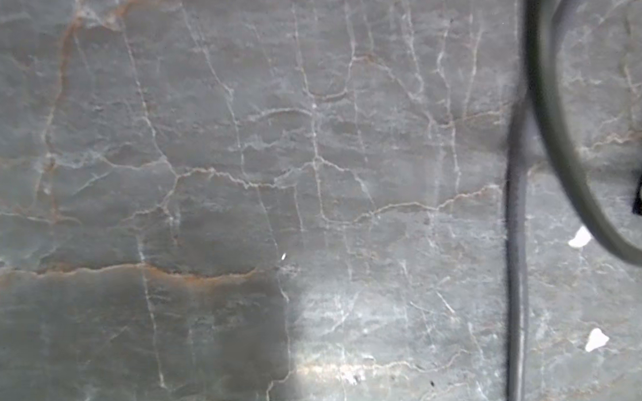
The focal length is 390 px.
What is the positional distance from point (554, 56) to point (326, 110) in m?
0.079

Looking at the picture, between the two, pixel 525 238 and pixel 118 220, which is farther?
pixel 525 238

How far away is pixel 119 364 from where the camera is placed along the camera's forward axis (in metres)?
0.104

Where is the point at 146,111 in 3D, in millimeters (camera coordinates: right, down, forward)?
(-46, -22, 99)

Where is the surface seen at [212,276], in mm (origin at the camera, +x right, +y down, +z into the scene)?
(-32, 21, 109)

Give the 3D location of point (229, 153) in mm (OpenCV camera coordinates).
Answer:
(-26, -12, 107)

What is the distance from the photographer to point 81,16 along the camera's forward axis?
0.093m

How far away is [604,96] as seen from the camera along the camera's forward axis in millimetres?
142

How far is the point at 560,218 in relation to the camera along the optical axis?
14.2 centimetres

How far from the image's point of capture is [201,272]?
0.108 meters

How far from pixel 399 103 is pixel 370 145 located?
1.5cm

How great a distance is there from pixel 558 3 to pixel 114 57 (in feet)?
0.442

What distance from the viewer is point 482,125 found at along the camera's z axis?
0.424 ft

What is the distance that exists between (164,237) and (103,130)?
0.100 feet

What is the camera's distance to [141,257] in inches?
4.04

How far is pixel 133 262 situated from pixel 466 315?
0.109m

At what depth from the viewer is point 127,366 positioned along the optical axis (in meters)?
0.105

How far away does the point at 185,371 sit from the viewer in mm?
109

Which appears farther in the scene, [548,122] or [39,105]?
[548,122]

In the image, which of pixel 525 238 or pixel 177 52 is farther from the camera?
pixel 525 238

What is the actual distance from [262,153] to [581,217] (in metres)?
0.115
